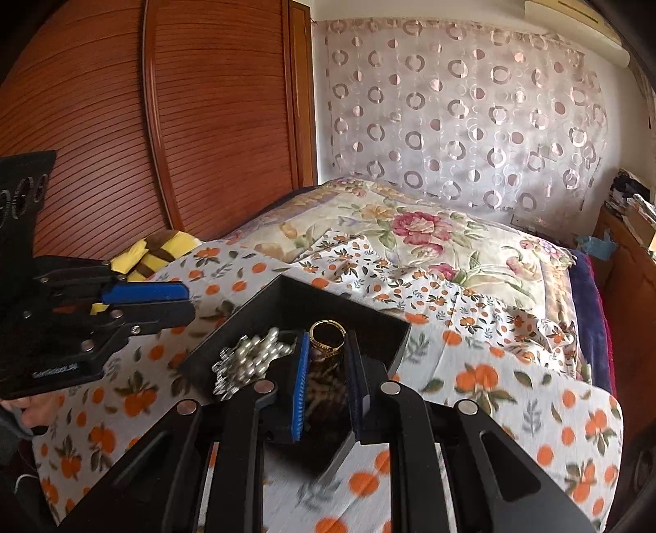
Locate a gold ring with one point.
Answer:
[327, 334]

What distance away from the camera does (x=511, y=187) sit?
140.1 cm

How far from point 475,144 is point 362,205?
1.119 m

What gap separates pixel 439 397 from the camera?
18.0cm

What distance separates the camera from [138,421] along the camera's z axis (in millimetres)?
159

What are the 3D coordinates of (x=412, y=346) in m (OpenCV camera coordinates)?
(0.082, 0.067, 0.226)

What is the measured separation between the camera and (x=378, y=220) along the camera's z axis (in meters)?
1.046

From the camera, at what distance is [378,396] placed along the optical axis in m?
0.077

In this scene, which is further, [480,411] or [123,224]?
[123,224]

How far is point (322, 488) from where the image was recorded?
0.427ft

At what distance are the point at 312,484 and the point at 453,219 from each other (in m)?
1.157

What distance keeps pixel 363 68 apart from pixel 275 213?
1566 millimetres

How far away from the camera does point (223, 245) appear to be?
0.402 m

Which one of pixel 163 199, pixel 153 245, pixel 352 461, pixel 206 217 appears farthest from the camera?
pixel 206 217

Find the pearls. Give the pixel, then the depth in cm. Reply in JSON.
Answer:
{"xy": [246, 361], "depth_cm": 18.3}

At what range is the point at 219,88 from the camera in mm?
708

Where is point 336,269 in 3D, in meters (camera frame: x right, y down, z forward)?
(0.028, -0.020, 0.736)

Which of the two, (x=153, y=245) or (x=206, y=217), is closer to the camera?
(x=153, y=245)

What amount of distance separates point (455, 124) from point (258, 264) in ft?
5.964
